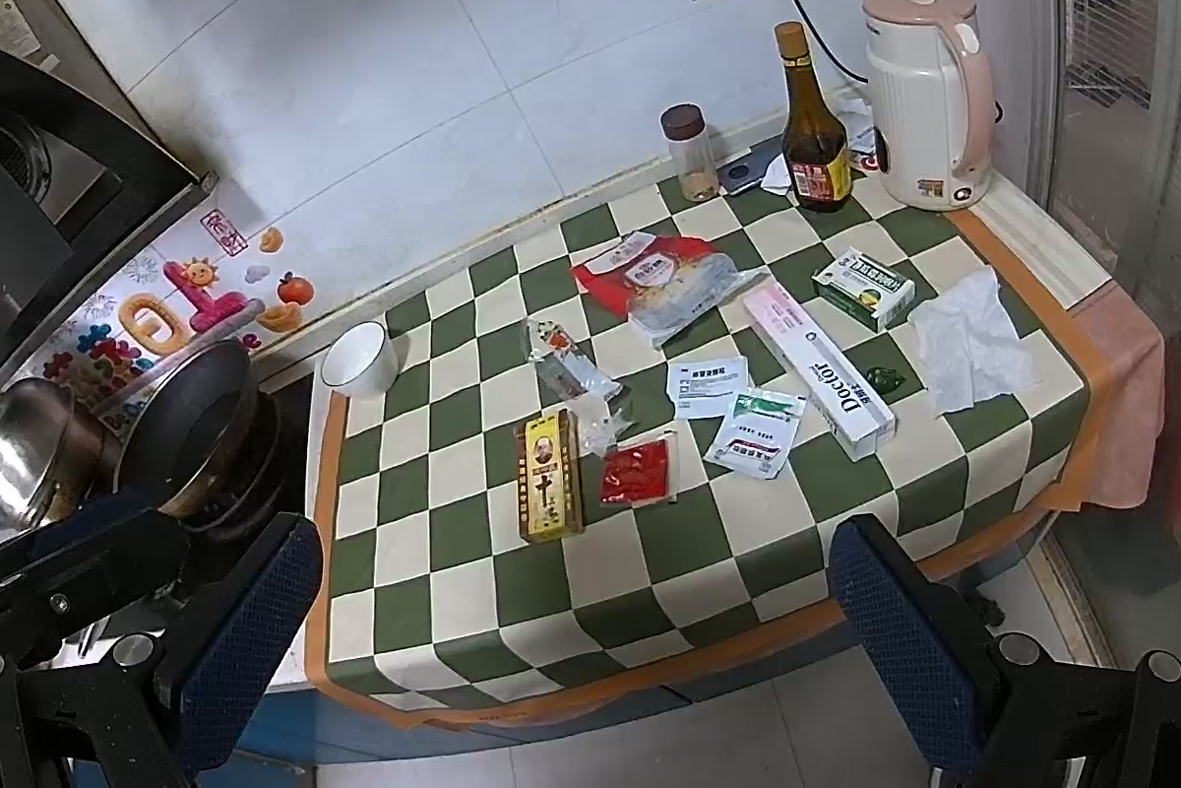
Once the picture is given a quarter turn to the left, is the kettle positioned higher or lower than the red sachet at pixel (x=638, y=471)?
higher
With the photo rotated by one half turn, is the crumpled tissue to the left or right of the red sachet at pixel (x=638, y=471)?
left
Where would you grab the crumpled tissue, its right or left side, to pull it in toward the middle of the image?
left
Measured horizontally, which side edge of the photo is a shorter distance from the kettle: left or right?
right
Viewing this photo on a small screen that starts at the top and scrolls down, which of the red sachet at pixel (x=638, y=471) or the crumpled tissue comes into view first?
the crumpled tissue
